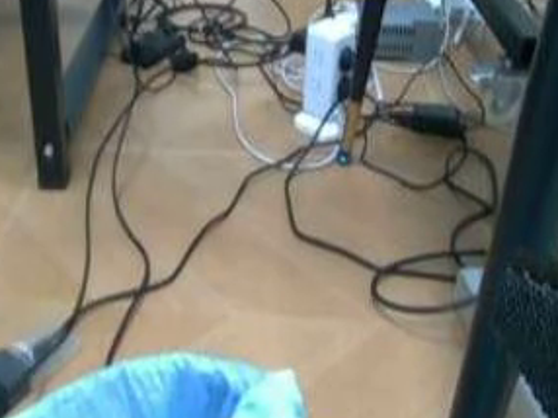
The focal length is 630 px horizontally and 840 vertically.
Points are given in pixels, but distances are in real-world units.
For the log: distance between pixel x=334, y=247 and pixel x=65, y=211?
Best guess: 45.1 centimeters.
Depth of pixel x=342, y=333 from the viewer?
I'd estimate 87.4 centimeters.
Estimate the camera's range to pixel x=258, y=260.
98.1 centimeters, roughly.
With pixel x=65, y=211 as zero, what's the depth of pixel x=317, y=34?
Pixel x=317, y=34 is farther by 19.0 centimeters.
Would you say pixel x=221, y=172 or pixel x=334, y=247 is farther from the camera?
It would be pixel x=221, y=172.
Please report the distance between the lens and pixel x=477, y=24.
179.4 centimeters.
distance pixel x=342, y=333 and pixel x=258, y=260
Around 17.2 centimeters, point to point.
